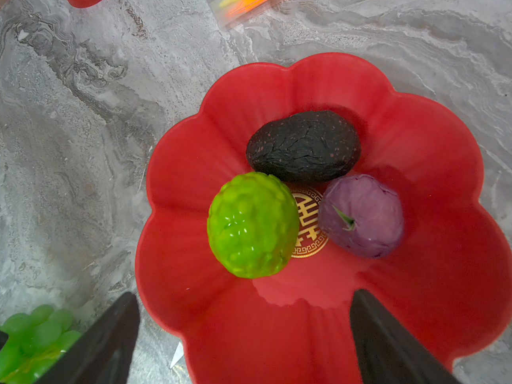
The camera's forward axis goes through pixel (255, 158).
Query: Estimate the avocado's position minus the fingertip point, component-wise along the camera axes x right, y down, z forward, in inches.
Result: [1.7, -2.2, 4.3]
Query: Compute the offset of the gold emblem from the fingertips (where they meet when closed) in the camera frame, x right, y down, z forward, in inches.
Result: [2.2, 0.7, 5.3]
